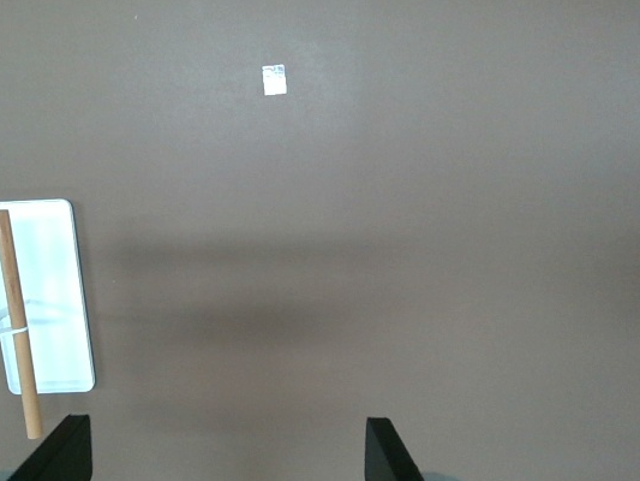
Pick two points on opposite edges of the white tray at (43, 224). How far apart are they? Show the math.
Real size ≈ 23.7 cm
Opposite edges: (23, 201), (49, 392)
Size in pixels = √((49 - 23)² + (392 - 201)²) = 193 px
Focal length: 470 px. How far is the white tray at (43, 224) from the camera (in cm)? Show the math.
Distance from the camera = focal length · real size / size in pixels = 470 · 23.7 / 193 = 57.7 cm
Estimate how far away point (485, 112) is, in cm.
51.9
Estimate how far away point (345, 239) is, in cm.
54.7
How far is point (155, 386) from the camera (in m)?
0.584
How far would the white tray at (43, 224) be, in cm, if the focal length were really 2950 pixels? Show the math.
Distance from the camera = focal length · real size / size in pixels = 2950 · 23.7 / 193 = 362.3 cm
